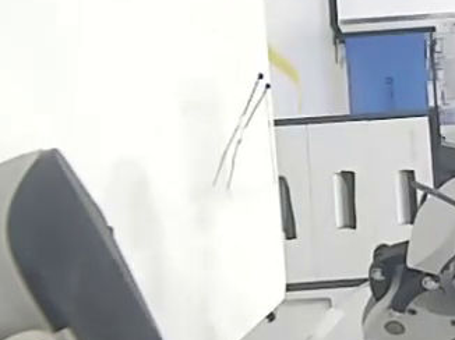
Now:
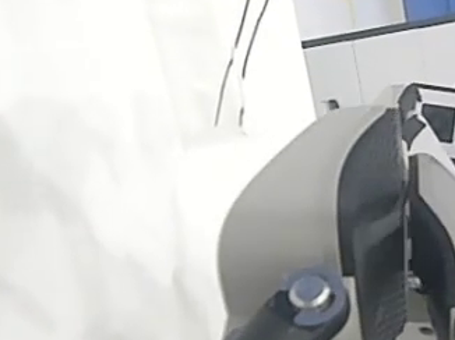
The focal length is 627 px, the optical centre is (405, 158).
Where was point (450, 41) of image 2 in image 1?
[396, 134]
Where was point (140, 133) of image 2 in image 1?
[164, 186]
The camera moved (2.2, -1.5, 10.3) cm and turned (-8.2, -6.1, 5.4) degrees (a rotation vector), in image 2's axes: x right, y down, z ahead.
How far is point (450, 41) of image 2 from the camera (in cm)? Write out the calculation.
In image 1: (396, 134)
Lens distortion: small
With the camera's turn undone = (396, 134) rotated by (8.2, 6.1, -5.4) degrees = (457, 41)
Disparity in x = 457 − 450 = 7 px, too small to triangulate
Depth by eye ≈ 117.0 cm
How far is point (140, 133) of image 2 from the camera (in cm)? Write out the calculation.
In image 1: (164, 186)
Lens distortion: small
With the camera's turn undone = (164, 186) rotated by (8.2, 6.1, -5.4) degrees = (237, 115)
Disparity in x = 237 − 140 = 97 px
Pixels from centre = 237 − 405 = -168 px
Depth = (focal length × move right − pixels from centre × move ahead) ÷ disparity = (627 × 2.2 − (-168) × 10.3) ÷ 97 = (1379.4 − (-1730.4)) ÷ 97 = 3109.8 ÷ 97 = 32.1 cm
